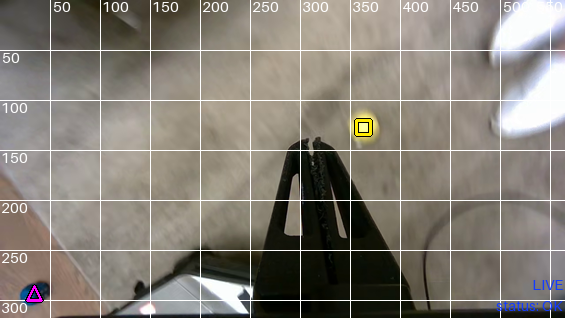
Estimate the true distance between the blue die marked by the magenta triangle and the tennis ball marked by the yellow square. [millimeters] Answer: Taking depth into account, the blue die marked by the magenta triangle and the tennis ball marked by the yellow square are 1038 mm apart.
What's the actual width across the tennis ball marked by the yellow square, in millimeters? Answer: To fit around the tennis ball marked by the yellow square, the fingers should spread 64 mm.
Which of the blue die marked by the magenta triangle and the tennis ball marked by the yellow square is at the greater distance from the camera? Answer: Between the blue die marked by the magenta triangle and the tennis ball marked by the yellow square, the greater distance from the camera belongs to the blue die.
